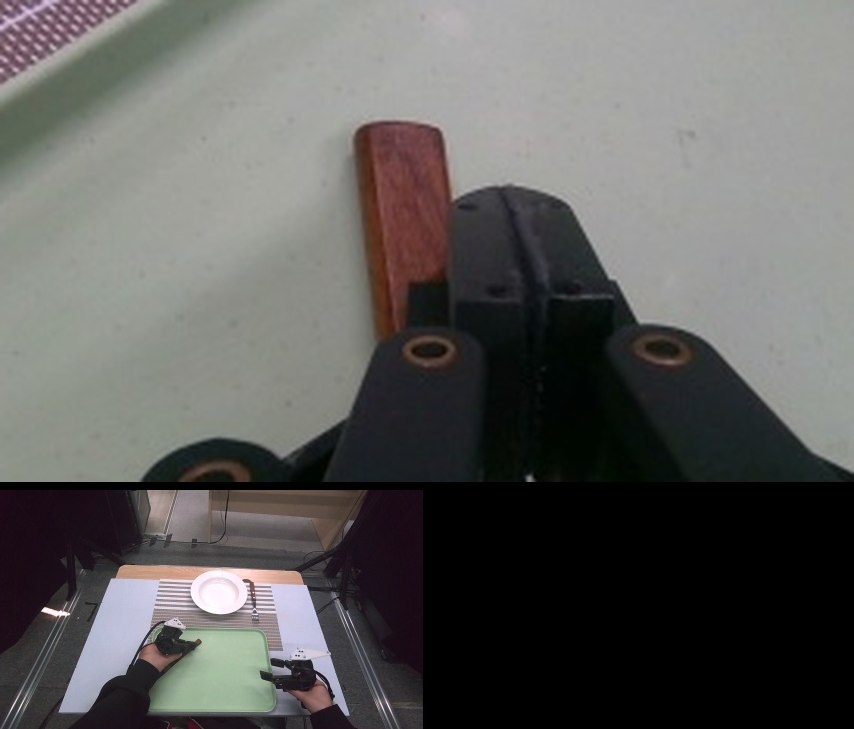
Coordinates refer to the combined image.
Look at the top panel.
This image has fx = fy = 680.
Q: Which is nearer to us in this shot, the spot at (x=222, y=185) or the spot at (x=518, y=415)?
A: spot at (x=518, y=415)
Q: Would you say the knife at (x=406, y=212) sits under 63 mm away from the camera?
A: No
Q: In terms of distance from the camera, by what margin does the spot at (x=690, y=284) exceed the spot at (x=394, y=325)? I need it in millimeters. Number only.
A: 29
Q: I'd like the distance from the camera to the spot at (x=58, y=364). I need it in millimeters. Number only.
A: 100
